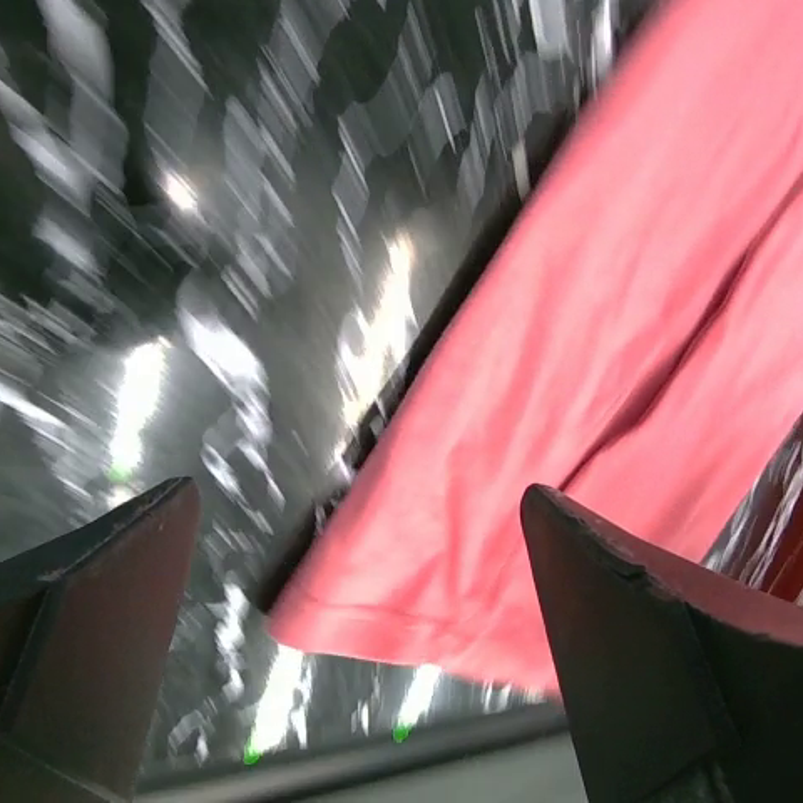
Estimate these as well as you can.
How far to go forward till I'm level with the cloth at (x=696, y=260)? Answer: ~0.143m
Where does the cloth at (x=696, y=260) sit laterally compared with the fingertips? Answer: 0.139m to the right
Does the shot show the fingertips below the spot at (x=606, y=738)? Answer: no
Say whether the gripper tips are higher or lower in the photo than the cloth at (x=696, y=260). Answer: lower
